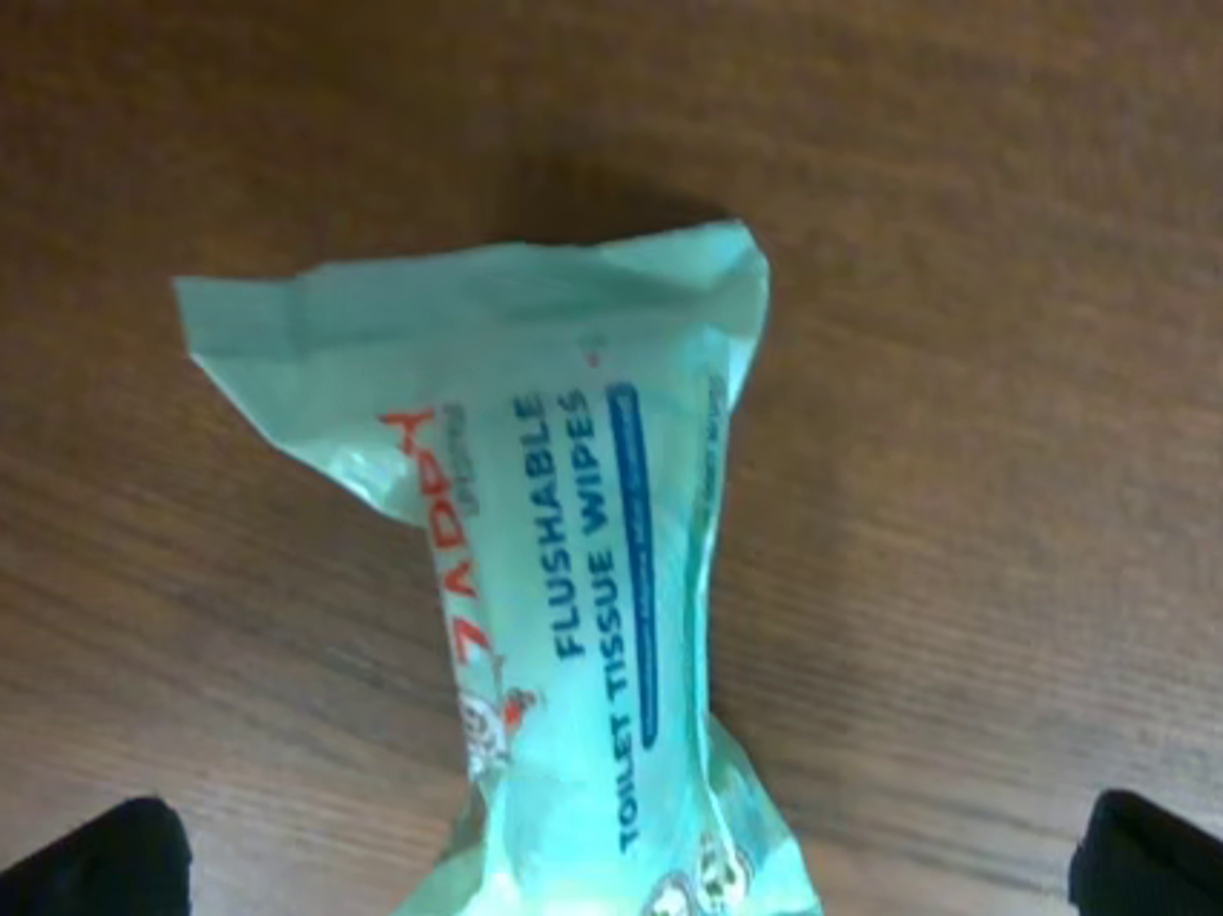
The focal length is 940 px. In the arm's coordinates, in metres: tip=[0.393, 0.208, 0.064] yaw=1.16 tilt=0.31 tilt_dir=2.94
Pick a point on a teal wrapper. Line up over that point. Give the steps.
Teal wrapper: pixel (500, 383)
Spot straight below the gripper: (673, 743)
Offset right in the picture ~ -0.021 m
Offset up in the picture ~ 0.046 m
Picture right, in the arm's axes = (cos(yaw), sin(yaw)) = (cos(1.16), sin(1.16)) = (0.399, 0.917)
Picture up, in the arm's axes = (-sin(yaw), cos(yaw)) = (-0.917, 0.399)
Move = offset right * picture right + offset up * picture up = -0.021 * (0.399, 0.917) + 0.046 * (-0.917, 0.399) = (-0.051, -0.001) m
Goal = tip + move = (0.393, 0.208) + (-0.051, -0.001) = (0.342, 0.207) m
Distance to move = sqrt((-0.051)**2 + (-0.001)**2) = 0.051 m
Already lined up (within 0.02 m)? 0.051 >= 0.02, so no
